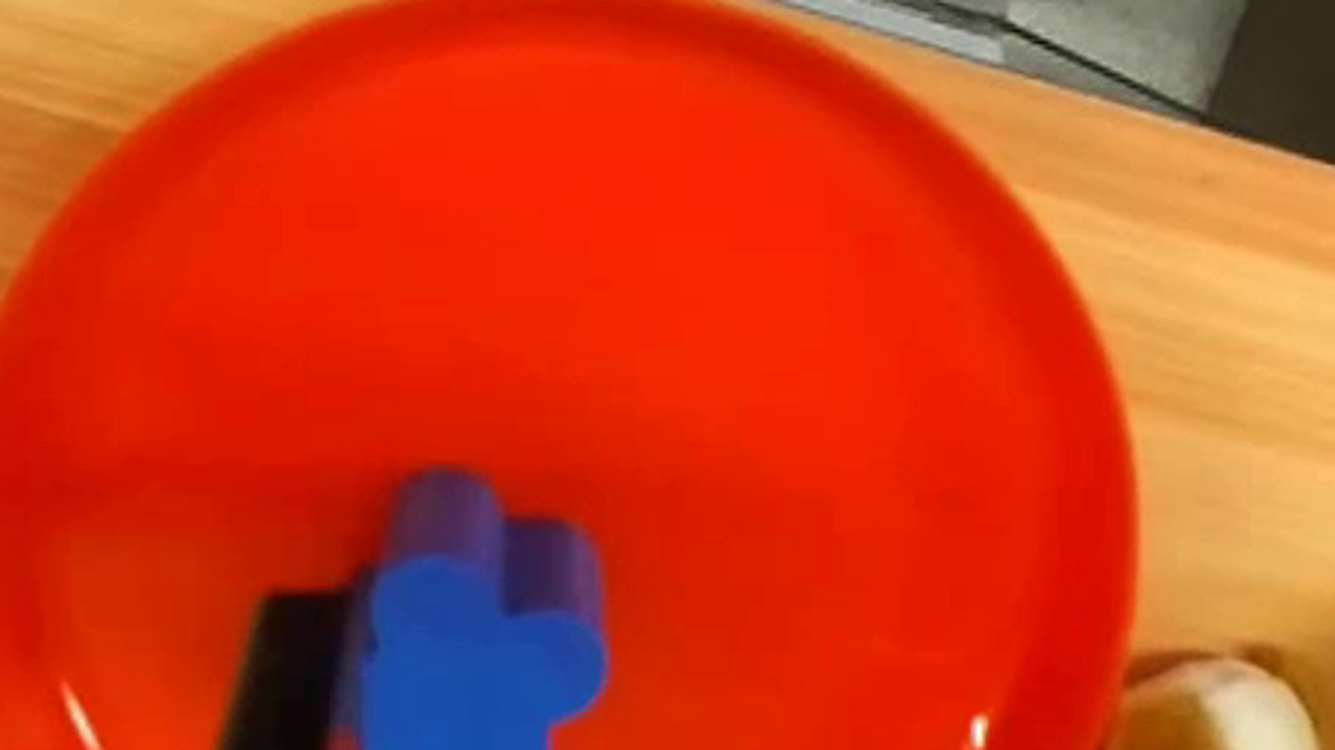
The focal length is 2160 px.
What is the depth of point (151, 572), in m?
0.343
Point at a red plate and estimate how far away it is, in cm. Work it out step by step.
Pixel: (542, 236)
Edge pixels: (20, 274), (1108, 696)
Span in the image = sqrt((1108 - 20)^2 + (696 - 274)^2) = 1167 px
Physical span: about 18.1 cm
Distance = focal length * physical span / span in the image = 2160 * 18.1 / 1167 = 33.5 cm
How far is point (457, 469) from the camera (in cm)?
34.3
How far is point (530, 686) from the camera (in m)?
0.307
